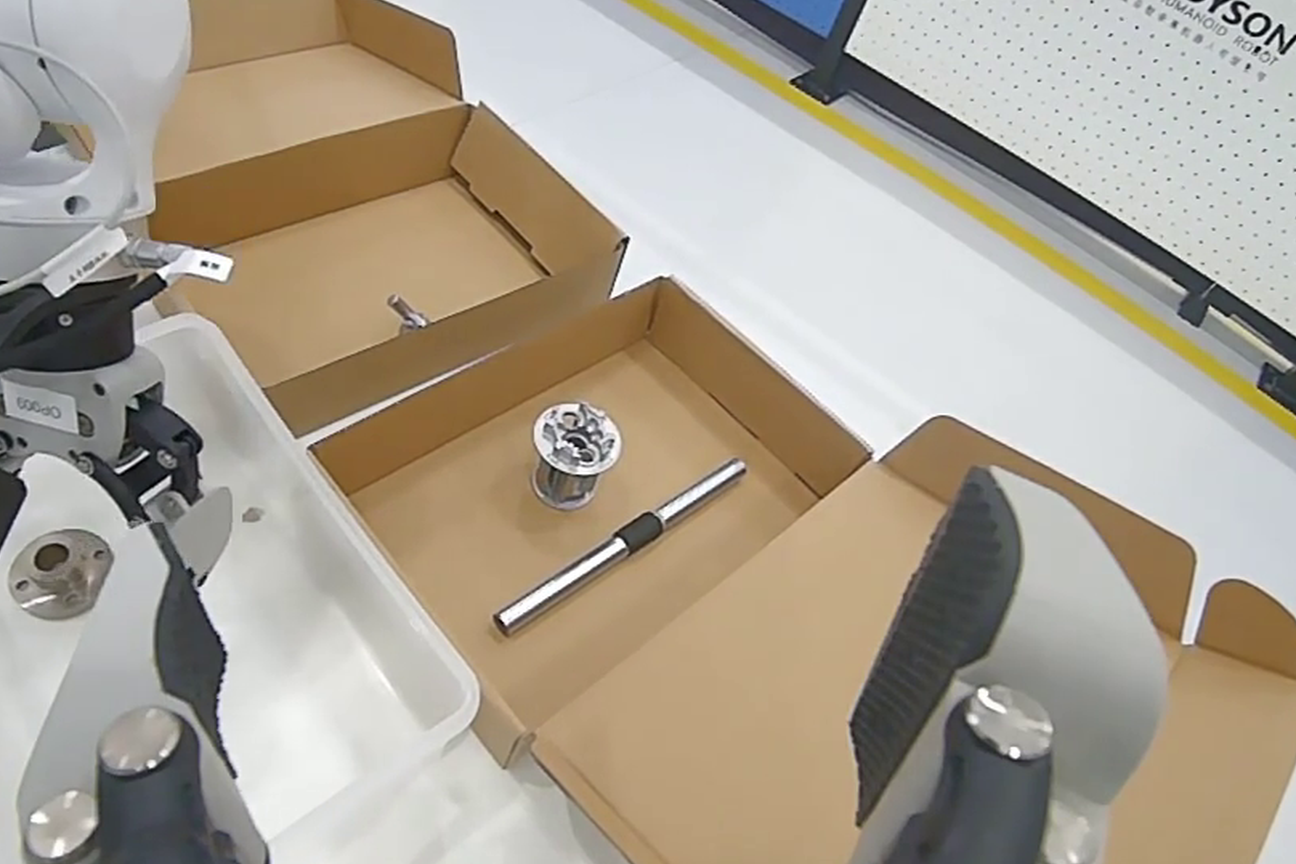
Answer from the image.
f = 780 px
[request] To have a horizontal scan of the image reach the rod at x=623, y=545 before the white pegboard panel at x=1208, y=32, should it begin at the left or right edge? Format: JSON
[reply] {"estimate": "left"}
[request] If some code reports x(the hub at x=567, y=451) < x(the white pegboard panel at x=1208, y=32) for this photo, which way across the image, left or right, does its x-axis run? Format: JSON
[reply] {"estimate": "right"}
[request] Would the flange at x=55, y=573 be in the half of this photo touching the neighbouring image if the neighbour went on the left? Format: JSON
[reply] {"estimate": "yes"}
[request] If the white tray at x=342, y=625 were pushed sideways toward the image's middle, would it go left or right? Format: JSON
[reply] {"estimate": "right"}
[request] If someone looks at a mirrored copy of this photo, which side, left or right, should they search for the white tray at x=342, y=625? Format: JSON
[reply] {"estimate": "right"}
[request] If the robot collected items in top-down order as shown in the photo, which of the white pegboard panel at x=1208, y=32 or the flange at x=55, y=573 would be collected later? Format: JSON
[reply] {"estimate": "the flange"}
